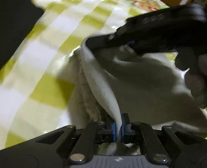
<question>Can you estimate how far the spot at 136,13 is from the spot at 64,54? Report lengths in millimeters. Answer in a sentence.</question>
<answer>The straight-line distance between the spot at 64,54 and the spot at 136,13 is 395mm.</answer>
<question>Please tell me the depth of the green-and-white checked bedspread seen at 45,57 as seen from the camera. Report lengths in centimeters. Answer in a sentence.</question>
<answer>From where the picture was taken, the green-and-white checked bedspread seen at 45,57 is about 22.2cm away.</answer>
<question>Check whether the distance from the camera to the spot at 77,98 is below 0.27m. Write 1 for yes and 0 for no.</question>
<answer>1</answer>
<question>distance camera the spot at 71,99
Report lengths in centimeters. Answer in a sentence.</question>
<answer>The range from the camera to the spot at 71,99 is 19.1cm.</answer>
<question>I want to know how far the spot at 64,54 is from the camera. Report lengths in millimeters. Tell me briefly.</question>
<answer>The camera is separated from the spot at 64,54 by 238mm.</answer>
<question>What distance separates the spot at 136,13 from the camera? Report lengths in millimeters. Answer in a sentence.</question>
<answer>The z-distance from the camera to the spot at 136,13 is 495mm.</answer>
